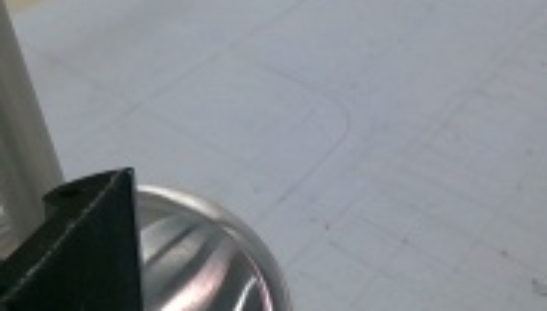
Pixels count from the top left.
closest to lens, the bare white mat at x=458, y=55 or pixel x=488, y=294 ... pixel x=488, y=294
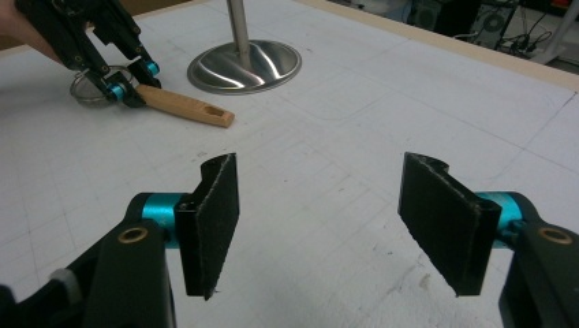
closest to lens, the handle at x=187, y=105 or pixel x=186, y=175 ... pixel x=186, y=175
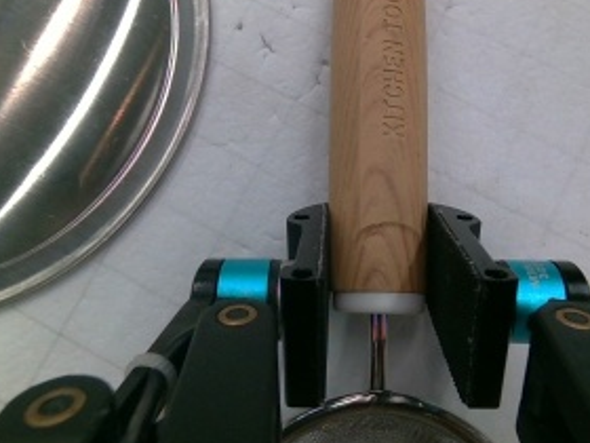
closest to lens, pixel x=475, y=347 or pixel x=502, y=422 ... pixel x=475, y=347
